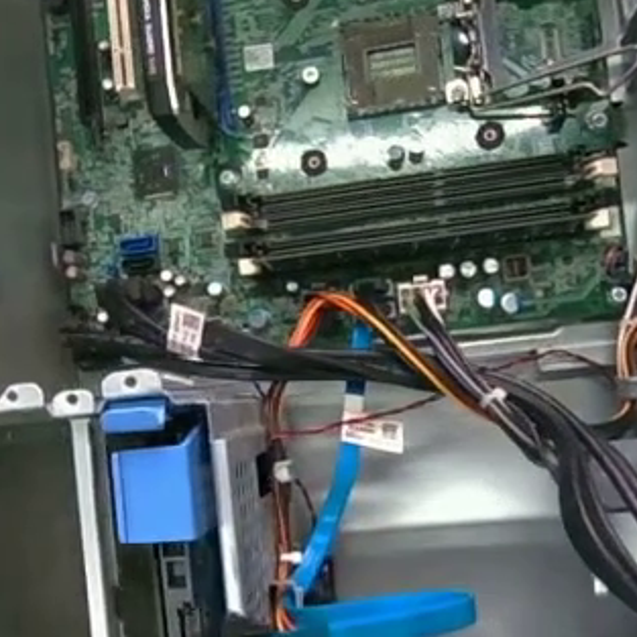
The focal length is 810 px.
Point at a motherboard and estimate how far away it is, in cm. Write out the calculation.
Pixel: (320, 90)
Edge pixels: (58, 116), (619, 116)
Apparent size = 619 − 58 = 561 px
Real size ≈ 24.8 cm
Distance = focal length × real size ÷ apparent size = 810 × 24.8 ÷ 561 = 35.8 cm
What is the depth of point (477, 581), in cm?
35.6
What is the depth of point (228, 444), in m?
0.237
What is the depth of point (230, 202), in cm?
34.5
